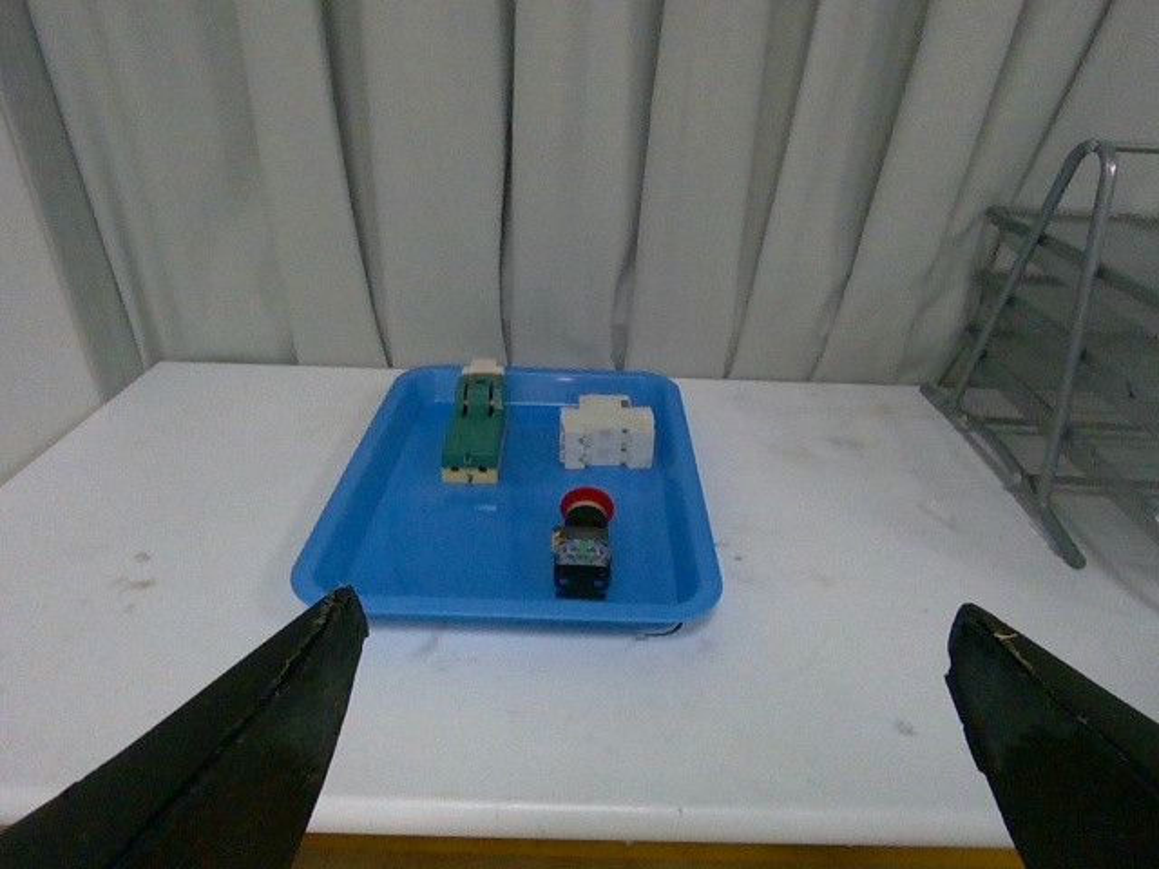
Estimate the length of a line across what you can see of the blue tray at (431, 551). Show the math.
True span: about 26.2 cm
Opposite edges: (335, 488), (703, 504)
Span in pixels = sqrt((703 - 335)^2 + (504 - 488)^2) = 368 px
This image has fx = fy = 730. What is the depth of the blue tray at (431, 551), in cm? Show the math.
Depth = focal length * true span / span in pixels = 730 * 26.2 / 368 = 52.0 cm
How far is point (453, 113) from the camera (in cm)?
59.7
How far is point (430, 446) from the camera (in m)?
0.624
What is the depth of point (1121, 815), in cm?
7.2
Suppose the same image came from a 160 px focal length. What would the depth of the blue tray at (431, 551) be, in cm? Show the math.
Depth = focal length * true span / span in pixels = 160 * 26.2 / 368 = 11.4 cm
